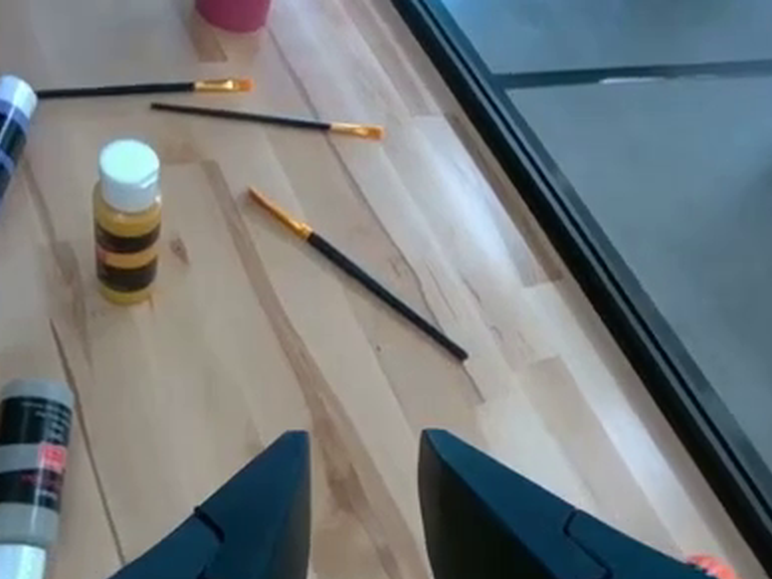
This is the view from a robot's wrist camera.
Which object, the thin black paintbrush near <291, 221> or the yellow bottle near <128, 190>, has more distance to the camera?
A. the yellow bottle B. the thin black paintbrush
B
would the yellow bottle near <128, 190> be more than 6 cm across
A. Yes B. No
B
